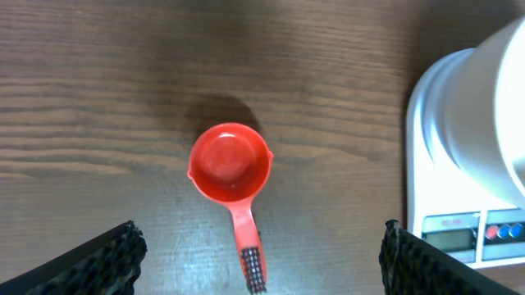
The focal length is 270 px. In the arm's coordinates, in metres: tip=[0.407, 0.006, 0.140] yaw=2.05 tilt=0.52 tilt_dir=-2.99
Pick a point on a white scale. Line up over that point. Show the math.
White scale: at (471, 224)
Going straight down, the gripper lands at: (235, 194)
Offset right in the picture ≈ 0.234 m
Offset up in the picture ≈ -0.034 m
Picture right, in the arm's axes = (cos(yaw), sin(yaw)) = (cos(2.05), sin(2.05)) = (-0.461, 0.887)
Picture up, in the arm's axes = (-sin(yaw), cos(yaw)) = (-0.887, -0.461)
Move = offset right · picture right + offset up · picture up = 0.234 · (-0.461, 0.887) + (-0.034) · (-0.887, -0.461) = (-0.078, 0.223) m
Target = tip + move = (0.407, 0.006) + (-0.078, 0.223) = (0.329, 0.229) m
Distance to move = √((-0.078)² + 0.223²) = 0.236 m
Lined up before moving (within 0.02 m)? 0.236 ≥ 0.02, so no
